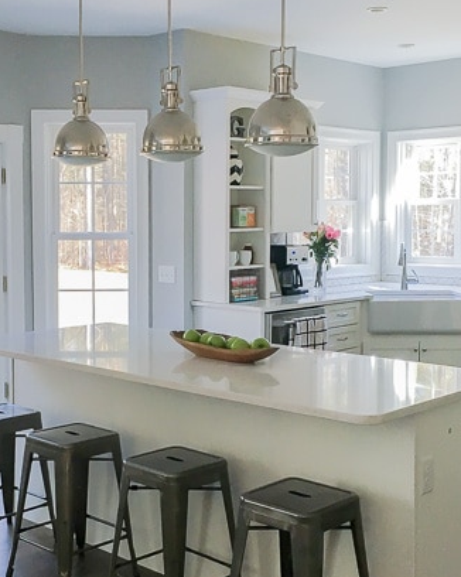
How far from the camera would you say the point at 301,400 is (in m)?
3.02

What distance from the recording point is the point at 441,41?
697 centimetres

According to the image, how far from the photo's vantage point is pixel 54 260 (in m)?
6.53

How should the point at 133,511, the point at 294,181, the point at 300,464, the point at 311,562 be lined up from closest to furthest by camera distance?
the point at 311,562 < the point at 300,464 < the point at 133,511 < the point at 294,181

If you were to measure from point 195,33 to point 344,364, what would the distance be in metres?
3.36

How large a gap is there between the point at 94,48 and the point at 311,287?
2508mm

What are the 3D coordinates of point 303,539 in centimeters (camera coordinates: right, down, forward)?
(22, 76, 280)

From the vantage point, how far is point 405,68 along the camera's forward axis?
26.4ft

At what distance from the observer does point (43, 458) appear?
3.88 metres

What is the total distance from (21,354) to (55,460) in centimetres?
59

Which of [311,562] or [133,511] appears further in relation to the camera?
[133,511]

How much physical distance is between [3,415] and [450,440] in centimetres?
207

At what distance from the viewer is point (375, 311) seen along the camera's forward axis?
7.12 m

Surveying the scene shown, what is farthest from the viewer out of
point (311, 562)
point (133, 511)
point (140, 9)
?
point (140, 9)

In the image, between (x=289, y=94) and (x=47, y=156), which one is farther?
(x=47, y=156)

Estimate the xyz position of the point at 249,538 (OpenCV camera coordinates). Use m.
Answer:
(0.07, 0.95, 3.51)

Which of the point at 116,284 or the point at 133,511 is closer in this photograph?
the point at 133,511

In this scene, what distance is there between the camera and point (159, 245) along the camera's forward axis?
6.51 metres

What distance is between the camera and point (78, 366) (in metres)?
3.78

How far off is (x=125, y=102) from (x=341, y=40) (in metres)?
1.66

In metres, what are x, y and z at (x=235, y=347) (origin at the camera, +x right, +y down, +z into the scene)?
(0.02, 0.24, 3.78)

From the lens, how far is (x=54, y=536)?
3975 mm

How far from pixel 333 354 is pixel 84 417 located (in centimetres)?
118
